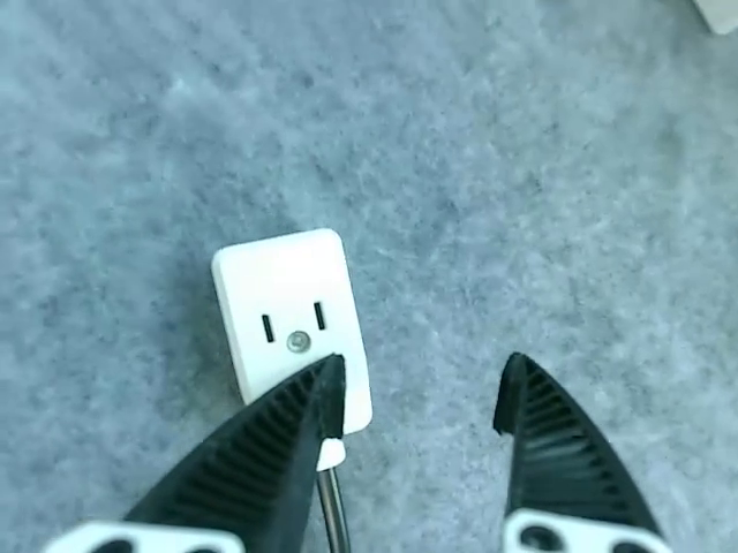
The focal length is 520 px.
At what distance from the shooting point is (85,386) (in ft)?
0.419

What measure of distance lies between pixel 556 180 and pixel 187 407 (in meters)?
0.120

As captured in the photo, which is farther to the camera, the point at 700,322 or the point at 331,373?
the point at 700,322

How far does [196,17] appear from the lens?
0.440 ft

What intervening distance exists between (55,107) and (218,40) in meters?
0.043

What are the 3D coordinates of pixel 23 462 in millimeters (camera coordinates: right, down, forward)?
(-87, 45, 125)

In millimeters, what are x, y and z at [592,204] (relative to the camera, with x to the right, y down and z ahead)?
(62, -22, 155)

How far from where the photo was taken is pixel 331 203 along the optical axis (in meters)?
0.140

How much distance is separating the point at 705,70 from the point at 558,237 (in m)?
0.075

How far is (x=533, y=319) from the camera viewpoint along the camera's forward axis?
15.0 centimetres

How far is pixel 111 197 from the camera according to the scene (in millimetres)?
130

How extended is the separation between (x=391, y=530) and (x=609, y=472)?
73 millimetres

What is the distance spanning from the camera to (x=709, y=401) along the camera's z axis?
16.1 centimetres

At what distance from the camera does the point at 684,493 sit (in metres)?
0.159

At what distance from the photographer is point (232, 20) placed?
0.136m

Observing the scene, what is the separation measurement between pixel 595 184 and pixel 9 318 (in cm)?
16.0

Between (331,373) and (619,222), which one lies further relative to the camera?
(619,222)

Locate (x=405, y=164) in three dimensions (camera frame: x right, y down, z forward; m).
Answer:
(0.006, -0.031, 0.144)

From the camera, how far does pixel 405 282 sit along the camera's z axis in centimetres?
14.4

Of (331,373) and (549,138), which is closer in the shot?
(331,373)

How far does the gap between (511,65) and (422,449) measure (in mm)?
113
